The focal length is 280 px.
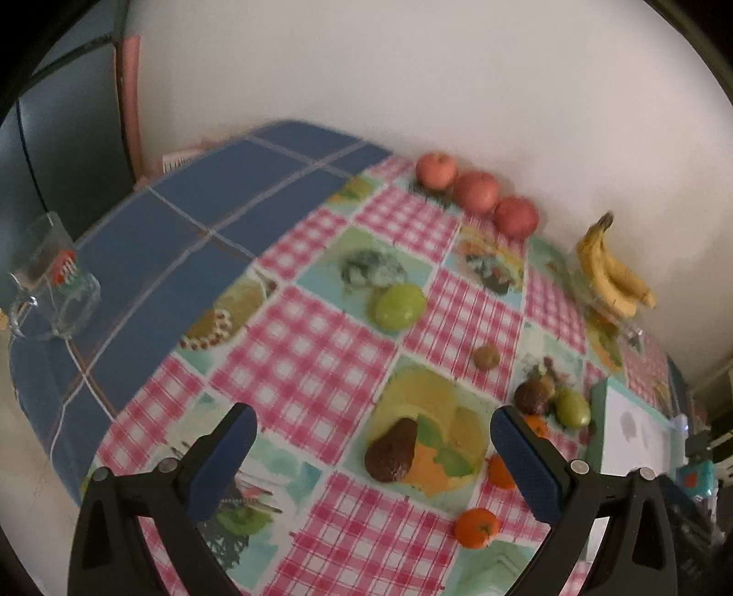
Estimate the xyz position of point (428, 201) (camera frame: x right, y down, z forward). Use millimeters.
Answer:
(85, -179, 384)

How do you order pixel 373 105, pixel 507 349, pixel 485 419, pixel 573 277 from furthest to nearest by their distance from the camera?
pixel 373 105 > pixel 573 277 > pixel 507 349 > pixel 485 419

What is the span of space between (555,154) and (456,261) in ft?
0.963

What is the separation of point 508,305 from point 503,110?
0.333m

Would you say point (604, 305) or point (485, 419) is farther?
point (604, 305)

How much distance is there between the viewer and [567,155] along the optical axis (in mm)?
321

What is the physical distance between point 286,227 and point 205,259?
98 mm

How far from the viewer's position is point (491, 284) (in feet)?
1.037

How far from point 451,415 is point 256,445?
15.8cm

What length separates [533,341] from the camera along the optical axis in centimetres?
28.8

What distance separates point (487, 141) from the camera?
1.247 feet

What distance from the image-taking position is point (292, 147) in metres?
0.402

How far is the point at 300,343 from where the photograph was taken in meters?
0.228

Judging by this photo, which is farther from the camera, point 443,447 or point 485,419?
point 485,419

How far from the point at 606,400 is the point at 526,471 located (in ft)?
0.898

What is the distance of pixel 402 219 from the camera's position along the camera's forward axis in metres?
0.339

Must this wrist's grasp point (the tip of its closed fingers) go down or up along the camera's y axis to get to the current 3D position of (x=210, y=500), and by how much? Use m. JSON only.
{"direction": "down", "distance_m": 0.018}

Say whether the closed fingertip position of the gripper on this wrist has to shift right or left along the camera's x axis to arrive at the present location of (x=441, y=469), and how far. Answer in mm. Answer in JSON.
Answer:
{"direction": "right", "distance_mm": 56}

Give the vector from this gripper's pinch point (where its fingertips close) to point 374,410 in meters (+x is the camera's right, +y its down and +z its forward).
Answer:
(0.003, 0.034, 0.082)

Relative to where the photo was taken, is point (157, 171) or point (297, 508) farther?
point (157, 171)

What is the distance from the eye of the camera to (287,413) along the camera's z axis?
7.69 inches

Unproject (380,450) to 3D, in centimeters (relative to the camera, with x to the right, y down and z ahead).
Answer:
(0.7, 8.6, 17.6)

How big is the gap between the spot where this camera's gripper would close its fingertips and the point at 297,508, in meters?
0.110

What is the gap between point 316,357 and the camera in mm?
225

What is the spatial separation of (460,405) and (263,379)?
6.55 inches

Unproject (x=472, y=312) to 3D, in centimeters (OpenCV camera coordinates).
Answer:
(10.8, -1.1, 28.9)

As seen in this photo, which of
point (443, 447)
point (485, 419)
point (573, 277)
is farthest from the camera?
point (573, 277)
